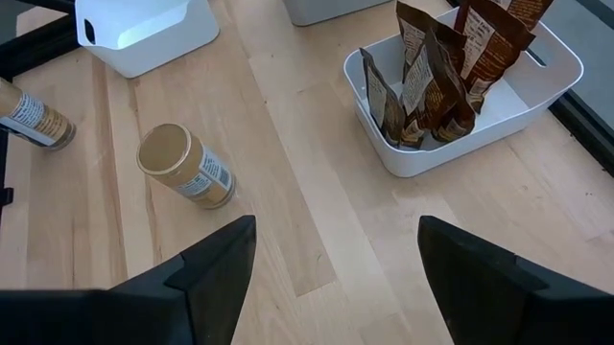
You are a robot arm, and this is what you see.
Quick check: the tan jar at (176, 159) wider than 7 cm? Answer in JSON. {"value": false}
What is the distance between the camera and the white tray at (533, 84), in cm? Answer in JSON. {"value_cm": 33.3}
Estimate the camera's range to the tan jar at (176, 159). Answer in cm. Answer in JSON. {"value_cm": 29.5}
